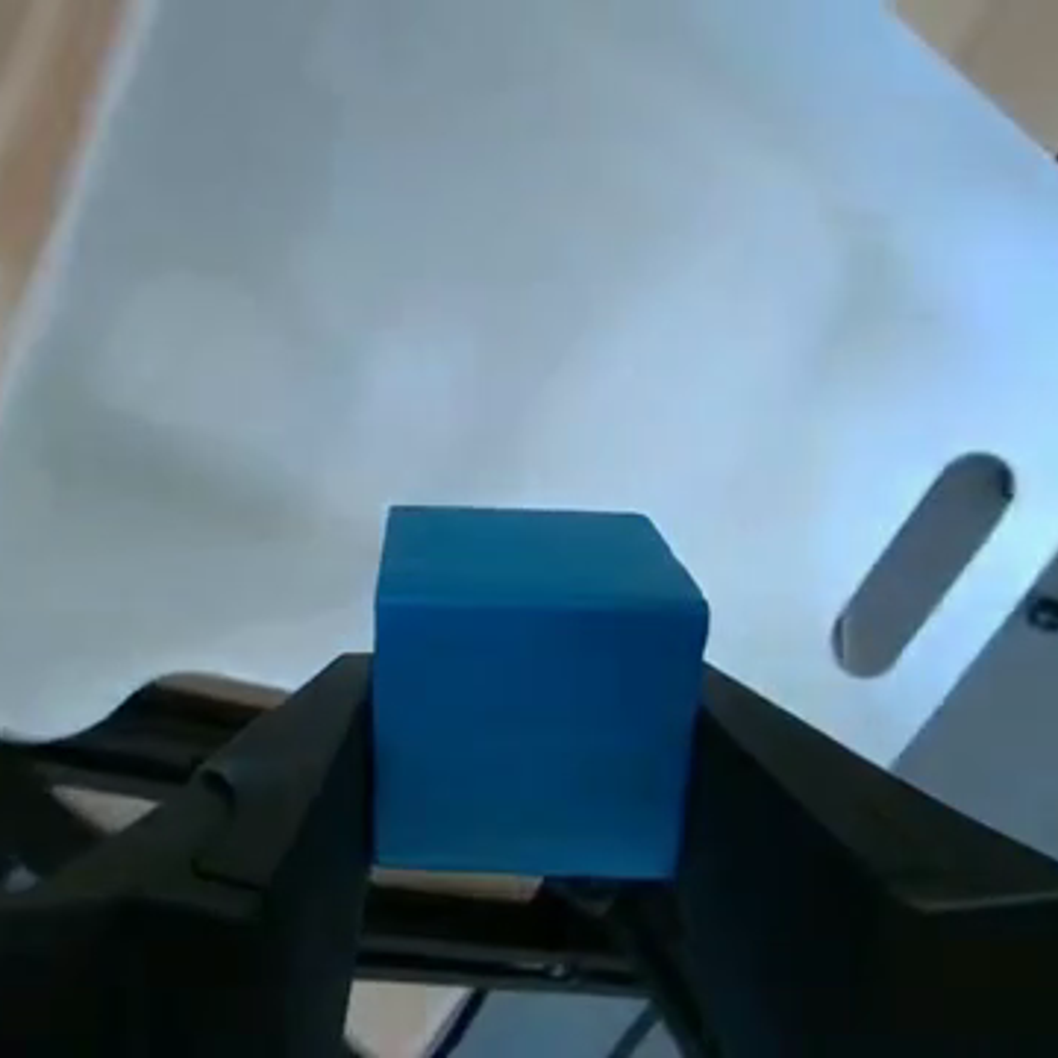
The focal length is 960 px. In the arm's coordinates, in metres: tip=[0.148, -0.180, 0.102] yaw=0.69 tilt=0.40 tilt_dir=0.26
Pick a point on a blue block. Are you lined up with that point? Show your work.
Blue block: at (536, 692)
Spot straight below the gripper: (521, 704)
Gap right in the picture ≈ -0.006 m
Gap up in the picture ≈ 0.014 m
Picture right, in the arm's axes = (cos(yaw), sin(yaw)) = (cos(0.69), sin(0.69)) = (0.771, 0.637)
Picture up, in the arm's axes = (-sin(yaw), cos(yaw)) = (-0.637, 0.771)
Move = gap right × picture right + gap up × picture up = -0.006 × (0.771, 0.637) + 0.014 × (-0.637, 0.771) = (-0.014, 0.007) m
Goal = tip + move = (0.148, -0.180) + (-0.014, 0.007) = (0.134, -0.173) m
Distance to move = √((-0.014)² + 0.007²) = 0.016 m
Lined up (within 0.02 m)? 0.016 < 0.02, so yes
